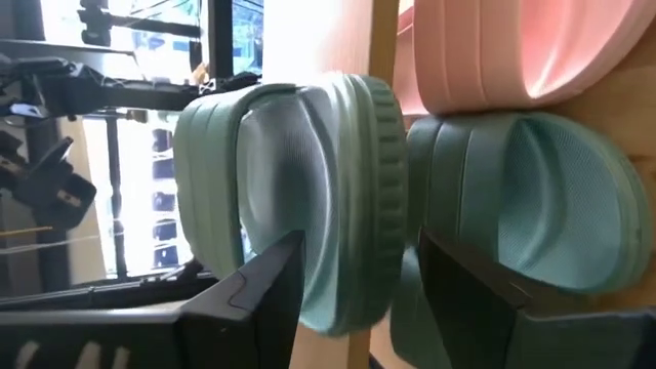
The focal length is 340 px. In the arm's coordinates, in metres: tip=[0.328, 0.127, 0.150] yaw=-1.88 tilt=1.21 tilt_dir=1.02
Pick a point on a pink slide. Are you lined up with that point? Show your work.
Pink slide: pixel (495, 54)
Going straight down, the gripper lands at: (630, 210)
Gap right in the picture ≈ -0.063 m
Gap up in the picture ≈ 0.084 m
Picture right, in the arm's axes = (cos(yaw), sin(yaw)) = (cos(-1.88), sin(-1.88)) = (-0.304, -0.953)
Picture up, in the arm's axes = (-sin(yaw), cos(yaw)) = (0.953, -0.304)
Move = gap right × picture right + gap up × picture up = -0.063 × (-0.304, -0.953) + 0.084 × (0.953, -0.304) = (0.099, 0.035) m
New position = tip + move = (0.328, 0.127) + (0.099, 0.035) = (0.427, 0.162) m
Distance to move = √(0.099² + 0.035²) = 0.105 m
Lined up (within 0.02 m)? 0.105 ≥ 0.02, so no
